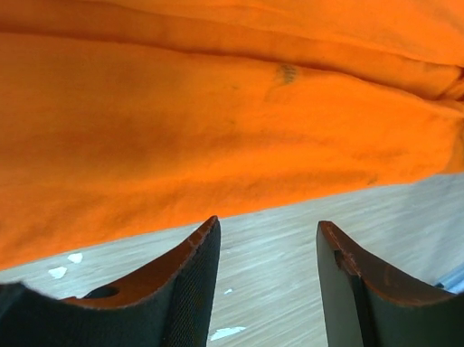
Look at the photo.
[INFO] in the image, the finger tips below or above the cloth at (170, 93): below
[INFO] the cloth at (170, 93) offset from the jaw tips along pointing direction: 2 inches
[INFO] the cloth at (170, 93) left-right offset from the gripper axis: left: 2 inches
